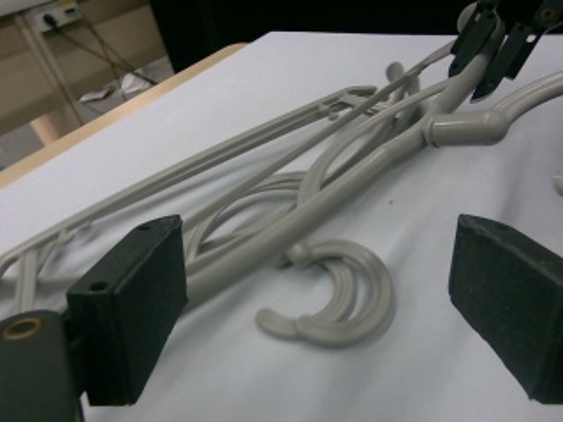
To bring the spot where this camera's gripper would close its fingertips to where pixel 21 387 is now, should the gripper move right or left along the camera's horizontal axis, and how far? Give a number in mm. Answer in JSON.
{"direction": "left", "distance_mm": 47}

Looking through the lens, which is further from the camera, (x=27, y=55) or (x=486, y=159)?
(x=27, y=55)

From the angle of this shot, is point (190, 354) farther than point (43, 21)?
No

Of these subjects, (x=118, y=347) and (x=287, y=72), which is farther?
(x=287, y=72)

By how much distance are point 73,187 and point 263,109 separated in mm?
210

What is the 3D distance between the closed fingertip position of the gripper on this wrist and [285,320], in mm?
114

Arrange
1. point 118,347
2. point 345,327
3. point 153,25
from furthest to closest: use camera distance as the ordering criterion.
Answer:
point 153,25
point 345,327
point 118,347

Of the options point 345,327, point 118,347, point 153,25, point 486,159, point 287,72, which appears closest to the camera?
point 118,347

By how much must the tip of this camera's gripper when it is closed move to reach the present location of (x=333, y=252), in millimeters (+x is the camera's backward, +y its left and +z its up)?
(-125, -21, -18)

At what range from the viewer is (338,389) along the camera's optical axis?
181 mm

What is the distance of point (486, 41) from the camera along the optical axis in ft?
0.637

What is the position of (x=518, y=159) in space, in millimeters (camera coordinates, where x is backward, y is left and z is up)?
(-288, -182, 40)

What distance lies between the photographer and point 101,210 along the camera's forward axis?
30.9cm

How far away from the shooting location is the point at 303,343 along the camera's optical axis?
7.97 inches

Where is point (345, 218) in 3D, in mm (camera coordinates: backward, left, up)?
(-271, -46, -6)

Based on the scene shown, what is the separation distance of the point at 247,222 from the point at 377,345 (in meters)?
0.133

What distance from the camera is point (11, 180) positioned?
440mm

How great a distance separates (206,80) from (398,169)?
1.090 ft

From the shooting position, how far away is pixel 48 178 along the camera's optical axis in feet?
1.286

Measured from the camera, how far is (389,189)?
28.8 cm

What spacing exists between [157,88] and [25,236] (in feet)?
1.140

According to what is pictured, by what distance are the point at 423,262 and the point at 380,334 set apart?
0.057 m

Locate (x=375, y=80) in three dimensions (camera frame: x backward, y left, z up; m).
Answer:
(-0.434, -0.108, 0.150)

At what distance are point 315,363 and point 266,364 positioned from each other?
2.5 cm

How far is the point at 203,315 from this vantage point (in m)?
0.227

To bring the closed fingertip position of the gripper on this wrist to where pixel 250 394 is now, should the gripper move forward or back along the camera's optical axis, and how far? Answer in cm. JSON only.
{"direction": "forward", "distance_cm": 7.3}

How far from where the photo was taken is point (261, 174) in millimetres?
309
